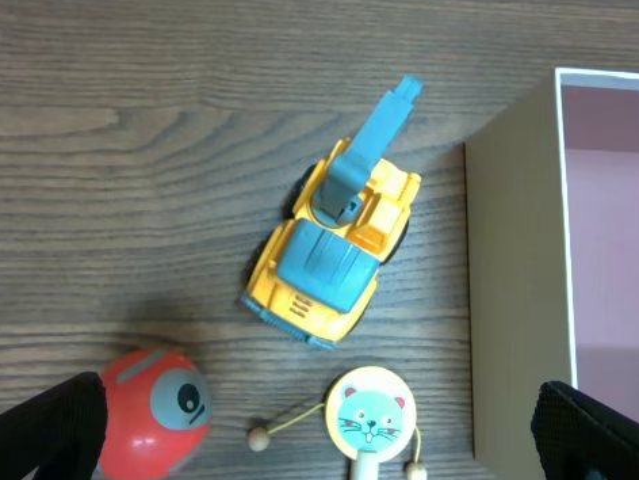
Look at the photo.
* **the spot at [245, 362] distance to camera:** 247 millimeters
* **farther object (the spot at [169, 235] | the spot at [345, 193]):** the spot at [169, 235]
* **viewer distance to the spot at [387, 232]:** 198 millimeters
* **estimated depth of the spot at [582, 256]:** 275 millimeters
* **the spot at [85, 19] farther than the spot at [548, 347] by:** 78 millimeters
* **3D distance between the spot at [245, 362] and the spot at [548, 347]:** 154 millimeters
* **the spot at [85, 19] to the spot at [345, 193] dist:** 204 millimeters
